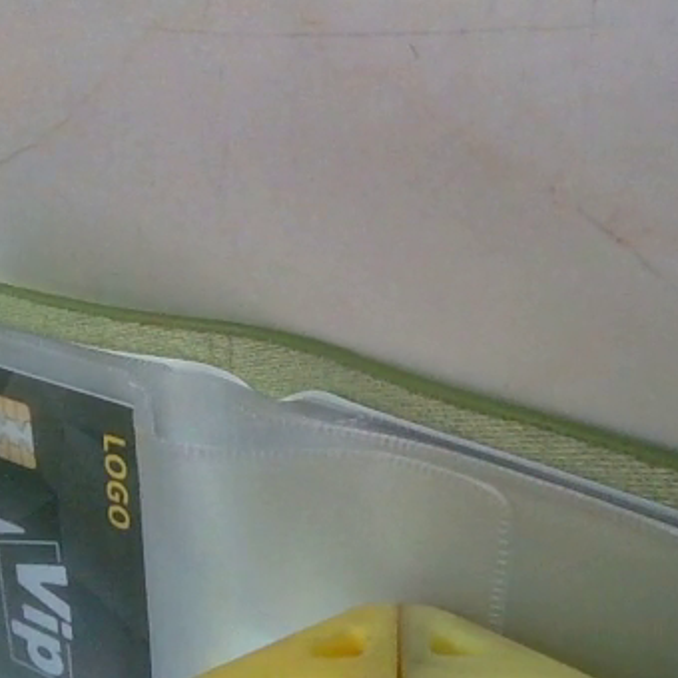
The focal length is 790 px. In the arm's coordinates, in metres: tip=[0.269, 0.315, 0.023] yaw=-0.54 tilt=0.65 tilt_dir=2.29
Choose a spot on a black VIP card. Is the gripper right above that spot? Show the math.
Black VIP card: at (20, 467)
Spot straight below the gripper: (445, 603)
Error right in the image ≈ -0.064 m
Error up in the image ≈ 0.009 m
Image right, in the arm's axes = (cos(yaw), sin(yaw)) = (cos(-0.54), sin(-0.54)) = (0.858, -0.514)
Image up, in the arm's axes = (-sin(yaw), cos(yaw)) = (0.514, 0.858)
Move = error right × image right + error up × image up = -0.064 × (0.858, -0.514) + 0.009 × (0.514, 0.858) = (-0.050, 0.041) m
Target = tip + move = (0.269, 0.315) + (-0.050, 0.041) = (0.219, 0.356) m
Distance to move = √((-0.050)² + 0.041²) = 0.065 m
Lined up (within 0.02 m)? 0.065 ≥ 0.02, so no
